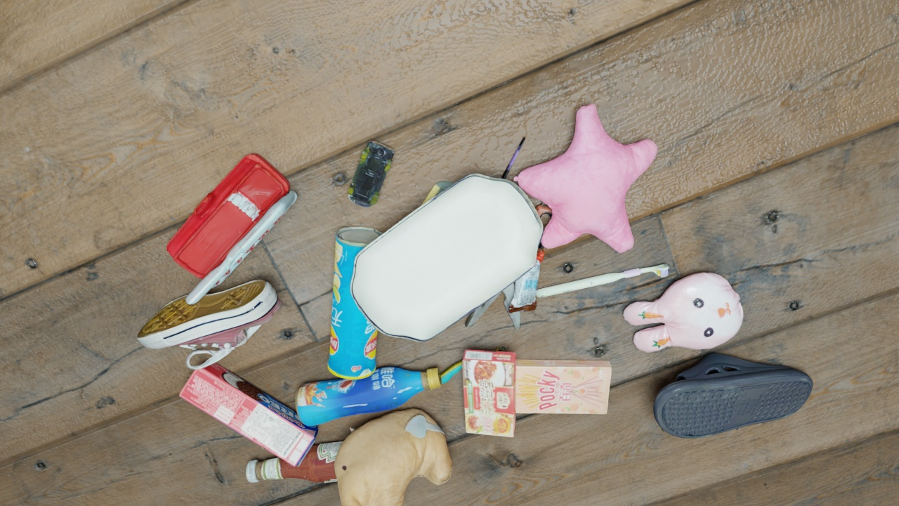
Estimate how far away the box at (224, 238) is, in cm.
86.6
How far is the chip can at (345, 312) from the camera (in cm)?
91.7
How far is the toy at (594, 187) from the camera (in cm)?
84.5
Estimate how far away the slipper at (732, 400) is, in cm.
96.4
